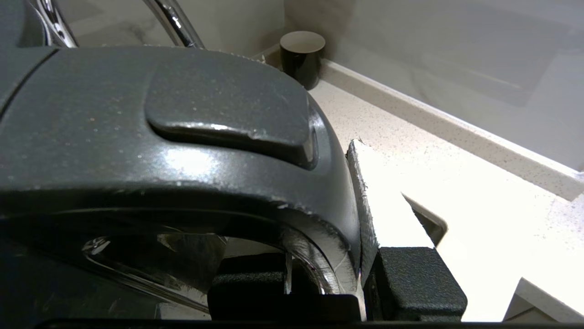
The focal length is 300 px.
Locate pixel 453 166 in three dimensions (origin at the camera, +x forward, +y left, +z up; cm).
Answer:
(53.8, -29.3, 0.4)

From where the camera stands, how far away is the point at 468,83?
0.467 meters

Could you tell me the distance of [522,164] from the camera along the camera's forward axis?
1.561 feet

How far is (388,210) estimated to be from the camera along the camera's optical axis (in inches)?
3.55

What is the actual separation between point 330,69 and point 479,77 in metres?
0.287

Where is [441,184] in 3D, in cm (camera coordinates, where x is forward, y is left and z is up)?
(50.8, -25.5, -2.8)

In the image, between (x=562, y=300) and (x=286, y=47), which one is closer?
(x=562, y=300)

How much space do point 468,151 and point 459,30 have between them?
20.6cm

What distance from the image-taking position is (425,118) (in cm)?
54.9

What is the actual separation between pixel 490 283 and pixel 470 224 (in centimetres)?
9.1

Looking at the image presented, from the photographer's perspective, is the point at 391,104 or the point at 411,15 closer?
the point at 411,15

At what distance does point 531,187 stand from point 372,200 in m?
0.529

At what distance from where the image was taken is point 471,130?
505 millimetres

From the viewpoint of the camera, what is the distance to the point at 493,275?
40.0 cm

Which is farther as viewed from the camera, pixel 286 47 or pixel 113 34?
pixel 286 47

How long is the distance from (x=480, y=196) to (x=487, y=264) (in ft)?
0.413

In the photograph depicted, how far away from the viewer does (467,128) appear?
0.509 meters

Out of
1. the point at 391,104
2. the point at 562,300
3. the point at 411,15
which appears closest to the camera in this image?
the point at 562,300

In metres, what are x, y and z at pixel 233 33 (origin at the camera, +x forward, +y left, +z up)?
(0.563, 0.112, 0.256)

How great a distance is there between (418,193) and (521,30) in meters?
0.262

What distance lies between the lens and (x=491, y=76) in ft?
1.439

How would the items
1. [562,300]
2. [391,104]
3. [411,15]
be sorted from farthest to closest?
[391,104]
[411,15]
[562,300]

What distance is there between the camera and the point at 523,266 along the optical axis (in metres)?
0.408
